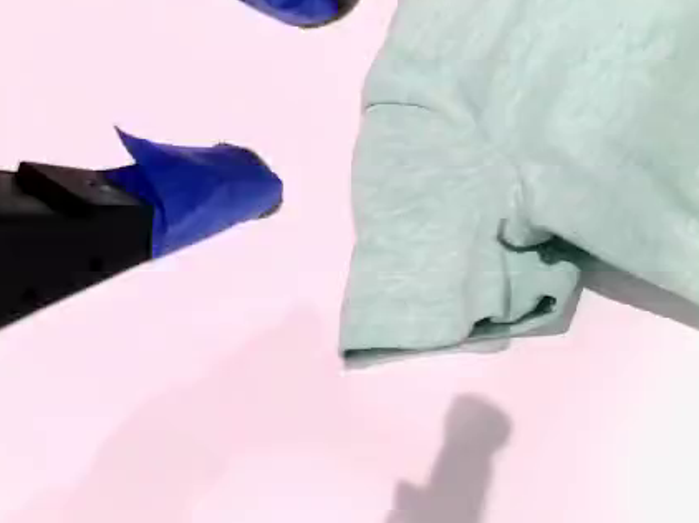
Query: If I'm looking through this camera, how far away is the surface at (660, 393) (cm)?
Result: 12.2 cm
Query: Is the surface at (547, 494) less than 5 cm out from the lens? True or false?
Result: false
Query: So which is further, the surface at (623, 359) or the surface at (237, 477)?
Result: the surface at (237, 477)
